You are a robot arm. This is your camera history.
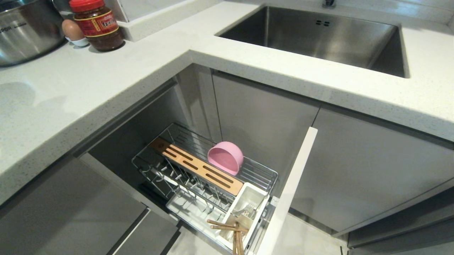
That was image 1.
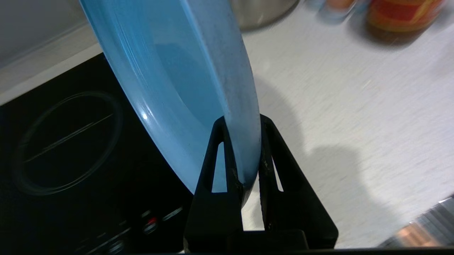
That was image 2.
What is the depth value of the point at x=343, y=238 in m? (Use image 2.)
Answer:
0.238 metres.
